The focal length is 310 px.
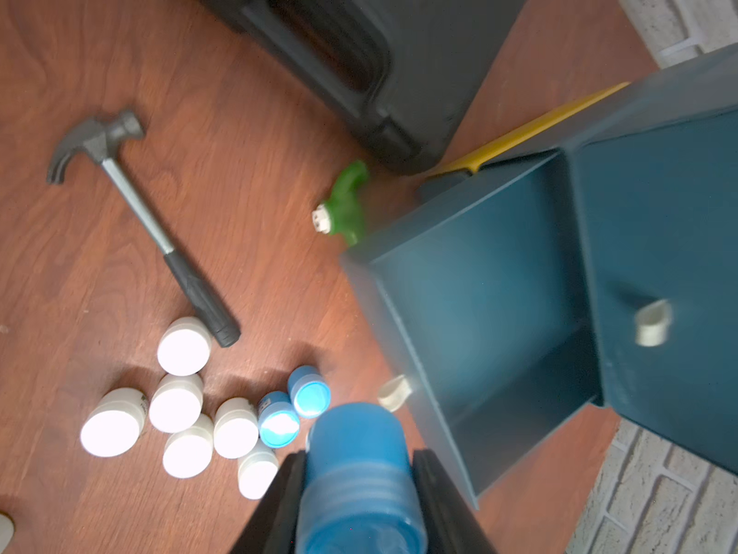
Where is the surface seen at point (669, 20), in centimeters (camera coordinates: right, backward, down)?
(38.4, -41.6, -30.7)

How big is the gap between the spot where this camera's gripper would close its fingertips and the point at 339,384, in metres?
0.226

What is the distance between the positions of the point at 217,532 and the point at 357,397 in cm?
17.5

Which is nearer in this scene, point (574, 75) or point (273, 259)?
point (273, 259)

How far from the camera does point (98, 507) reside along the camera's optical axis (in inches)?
9.59

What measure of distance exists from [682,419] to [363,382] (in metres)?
0.237

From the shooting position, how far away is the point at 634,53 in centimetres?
40.7

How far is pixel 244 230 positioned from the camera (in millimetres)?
256

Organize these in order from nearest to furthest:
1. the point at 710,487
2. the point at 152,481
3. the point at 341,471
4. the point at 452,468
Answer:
the point at 341,471 → the point at 452,468 → the point at 152,481 → the point at 710,487

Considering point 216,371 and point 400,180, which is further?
point 400,180

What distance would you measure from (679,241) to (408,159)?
0.171 metres

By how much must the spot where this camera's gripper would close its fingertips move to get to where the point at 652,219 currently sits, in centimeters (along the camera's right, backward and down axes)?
(14.5, -6.6, -8.0)

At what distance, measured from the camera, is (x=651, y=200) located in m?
0.157

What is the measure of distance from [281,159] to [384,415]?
223 millimetres

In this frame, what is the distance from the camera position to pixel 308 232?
10.90 inches

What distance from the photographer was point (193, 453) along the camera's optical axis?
0.760 ft

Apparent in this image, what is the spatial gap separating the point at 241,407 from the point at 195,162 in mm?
187

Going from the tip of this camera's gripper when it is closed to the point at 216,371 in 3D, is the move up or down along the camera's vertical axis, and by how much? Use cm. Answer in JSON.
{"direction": "down", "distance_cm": 2.3}

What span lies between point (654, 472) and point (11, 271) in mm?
845

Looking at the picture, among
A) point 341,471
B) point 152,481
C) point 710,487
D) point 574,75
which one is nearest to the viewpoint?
point 341,471

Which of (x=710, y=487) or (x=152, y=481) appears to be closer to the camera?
(x=152, y=481)

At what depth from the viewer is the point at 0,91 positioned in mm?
189

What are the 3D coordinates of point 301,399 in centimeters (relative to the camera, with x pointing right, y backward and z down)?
(-5.8, -26.3, 9.9)

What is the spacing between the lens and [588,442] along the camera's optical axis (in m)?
0.513

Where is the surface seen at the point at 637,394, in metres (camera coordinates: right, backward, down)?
(0.178, -0.208, 0.073)

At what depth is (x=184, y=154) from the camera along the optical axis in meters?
0.232

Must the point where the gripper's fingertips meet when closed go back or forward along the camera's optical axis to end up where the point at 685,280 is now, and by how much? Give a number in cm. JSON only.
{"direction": "forward", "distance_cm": 6.5}
